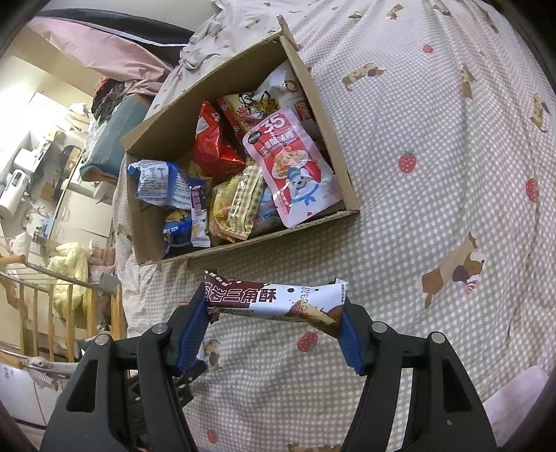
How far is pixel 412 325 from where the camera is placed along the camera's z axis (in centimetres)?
13.7

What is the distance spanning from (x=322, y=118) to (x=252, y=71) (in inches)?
4.31

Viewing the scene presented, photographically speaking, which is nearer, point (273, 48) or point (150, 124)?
point (273, 48)

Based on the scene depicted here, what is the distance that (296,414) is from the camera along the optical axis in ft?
0.527

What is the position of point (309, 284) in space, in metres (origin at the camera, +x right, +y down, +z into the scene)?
(0.040, 0.052, 0.204)

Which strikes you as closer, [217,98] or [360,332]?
[360,332]

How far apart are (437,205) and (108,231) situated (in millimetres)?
2901

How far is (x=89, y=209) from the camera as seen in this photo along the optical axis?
1.932 metres

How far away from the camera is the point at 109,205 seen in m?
2.227

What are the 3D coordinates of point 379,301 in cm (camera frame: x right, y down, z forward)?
(9.6, 6.1, 16.2)

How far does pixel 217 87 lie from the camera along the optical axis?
0.199 m

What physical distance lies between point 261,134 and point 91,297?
1.764m

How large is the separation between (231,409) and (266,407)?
0.054m

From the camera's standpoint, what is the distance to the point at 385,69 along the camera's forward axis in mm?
207

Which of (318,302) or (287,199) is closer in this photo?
(318,302)

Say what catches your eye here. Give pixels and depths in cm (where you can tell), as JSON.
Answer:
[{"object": "crinkly brown-and-white wrapped bar", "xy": [275, 300], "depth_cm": 9.9}, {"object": "open brown cardboard box", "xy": [342, 167]}]

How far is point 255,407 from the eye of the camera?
185mm

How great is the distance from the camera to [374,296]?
0.166 metres
